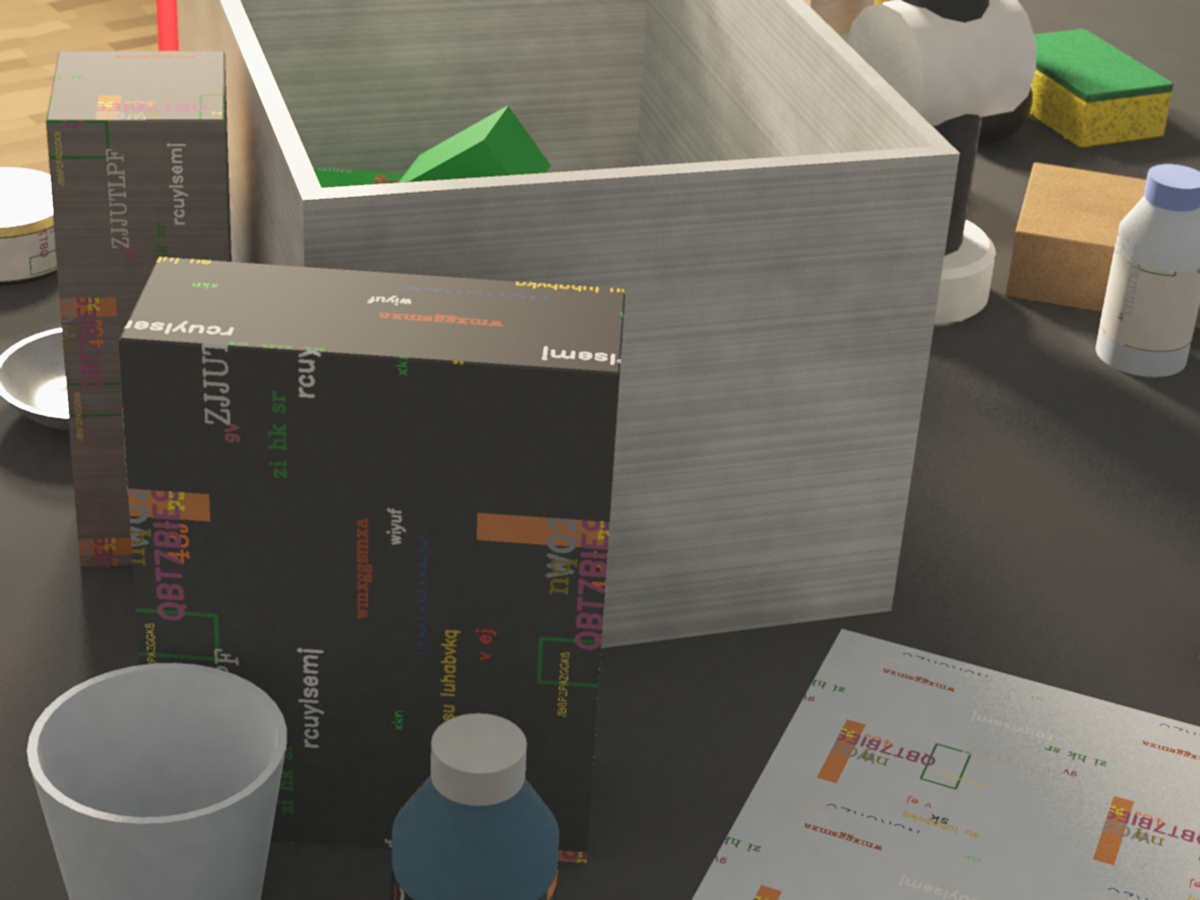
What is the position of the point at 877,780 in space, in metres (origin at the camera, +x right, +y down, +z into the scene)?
(0.111, 0.132, 0.894)

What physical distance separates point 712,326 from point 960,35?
1.135 ft

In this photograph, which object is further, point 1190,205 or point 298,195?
point 1190,205

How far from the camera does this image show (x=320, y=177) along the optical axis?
1.16m

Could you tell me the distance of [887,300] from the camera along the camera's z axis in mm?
909

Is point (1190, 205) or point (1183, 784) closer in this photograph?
point (1183, 784)

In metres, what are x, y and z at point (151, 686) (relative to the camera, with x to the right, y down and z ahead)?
(-0.158, 0.083, 0.789)

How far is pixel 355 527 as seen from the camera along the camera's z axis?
0.77m

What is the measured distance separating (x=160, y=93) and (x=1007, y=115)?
68.1 cm

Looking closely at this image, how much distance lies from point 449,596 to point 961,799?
238 mm

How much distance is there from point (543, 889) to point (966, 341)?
580 mm

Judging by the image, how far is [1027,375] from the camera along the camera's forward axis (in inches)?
46.88

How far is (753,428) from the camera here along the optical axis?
3.029ft

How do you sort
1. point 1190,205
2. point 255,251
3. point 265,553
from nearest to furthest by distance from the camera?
point 265,553, point 255,251, point 1190,205

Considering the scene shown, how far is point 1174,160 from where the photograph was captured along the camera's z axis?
1.45 m

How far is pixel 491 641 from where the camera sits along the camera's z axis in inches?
31.13

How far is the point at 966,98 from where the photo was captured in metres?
1.17
